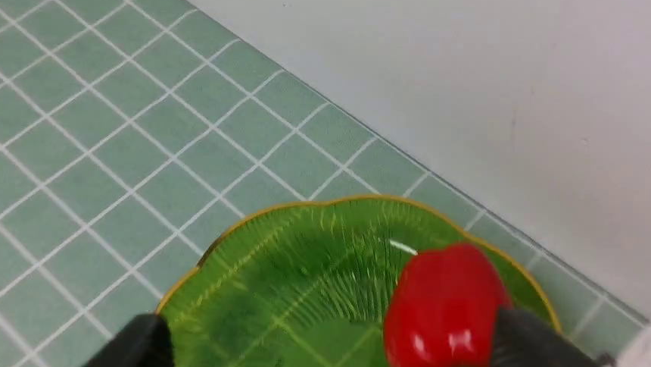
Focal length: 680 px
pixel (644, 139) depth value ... 33.7 centimetres
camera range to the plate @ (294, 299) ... 42.9 centimetres
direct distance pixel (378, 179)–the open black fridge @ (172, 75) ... no open black fridge in view
